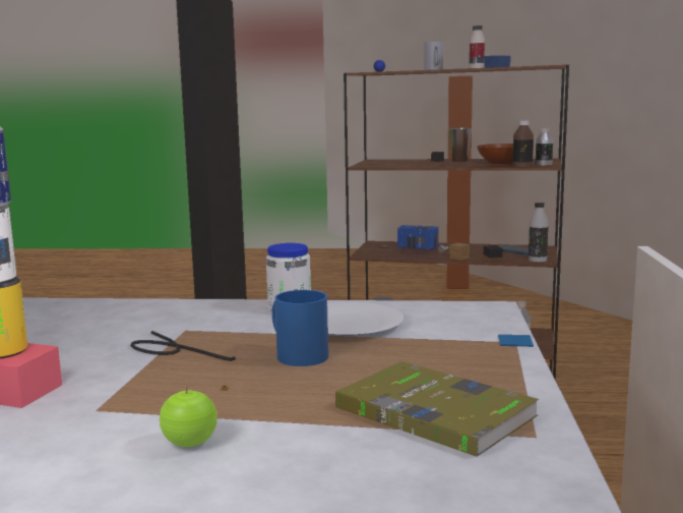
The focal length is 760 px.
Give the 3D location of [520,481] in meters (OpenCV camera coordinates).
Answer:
(0.198, 0.249, 0.854)

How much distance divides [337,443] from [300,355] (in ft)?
0.904

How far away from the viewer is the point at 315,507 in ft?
2.634

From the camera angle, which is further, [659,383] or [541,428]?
[659,383]

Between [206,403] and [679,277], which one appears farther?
[679,277]

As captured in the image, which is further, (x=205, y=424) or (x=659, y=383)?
(x=659, y=383)

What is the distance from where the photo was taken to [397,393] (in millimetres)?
1040

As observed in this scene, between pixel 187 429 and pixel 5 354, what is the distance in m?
0.349

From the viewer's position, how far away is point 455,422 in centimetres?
94.8

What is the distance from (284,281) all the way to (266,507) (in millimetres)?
699

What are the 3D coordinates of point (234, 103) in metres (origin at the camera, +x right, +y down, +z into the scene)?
(-0.374, -0.534, 2.636)

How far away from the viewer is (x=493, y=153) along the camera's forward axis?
2508mm

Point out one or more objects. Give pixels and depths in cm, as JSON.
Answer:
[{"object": "book", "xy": [438, 406], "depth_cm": 99.6}, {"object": "plate", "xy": [361, 318], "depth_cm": 144.7}, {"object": "jar", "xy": [287, 269], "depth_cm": 146.1}]

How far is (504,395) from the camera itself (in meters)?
1.030

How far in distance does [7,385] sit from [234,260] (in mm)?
1588

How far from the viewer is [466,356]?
124.5 cm

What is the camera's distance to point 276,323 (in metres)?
1.221

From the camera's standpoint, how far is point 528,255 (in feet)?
8.469
